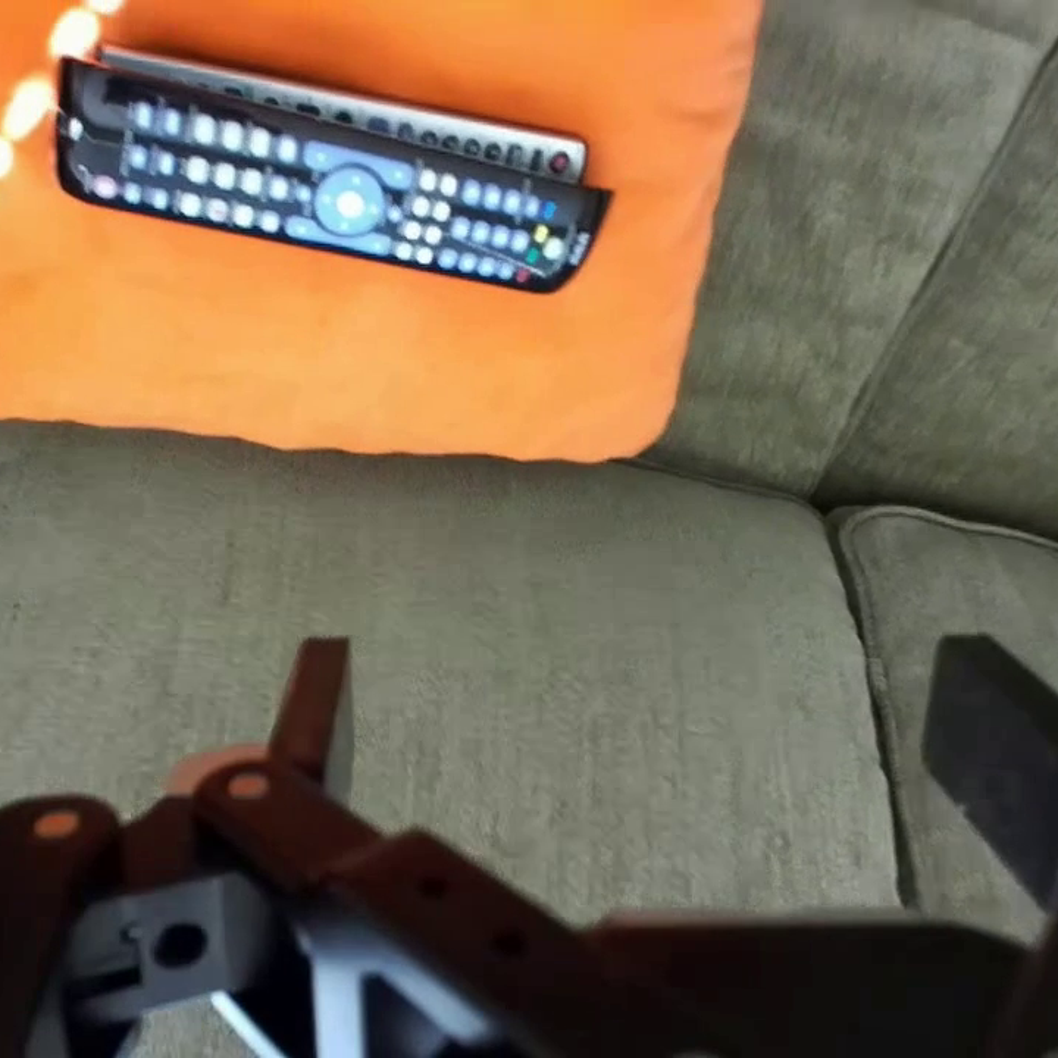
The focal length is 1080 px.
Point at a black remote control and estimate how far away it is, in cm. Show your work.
Pixel: (332, 182)
Edges: (58, 126), (591, 247)
Size in the image = √((591 − 58)² + (247 − 126)²) = 547 px
True size ≈ 20.3 cm
Depth = focal length × true size / size in the image = 1080 × 20.3 / 547 = 40.1 cm
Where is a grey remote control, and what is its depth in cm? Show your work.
Pixel: (473, 143)
Edges: (102, 64), (585, 162)
Size in the image = √((585 − 102)² + (162 − 64)²) = 493 px
True size ≈ 18.6 cm
Depth = focal length × true size / size in the image = 1080 × 18.6 / 493 = 40.7 cm
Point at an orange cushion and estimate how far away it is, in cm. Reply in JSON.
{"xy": [319, 368], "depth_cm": 47.9}
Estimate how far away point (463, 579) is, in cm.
59.8
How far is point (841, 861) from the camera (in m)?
0.57
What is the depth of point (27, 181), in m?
0.42
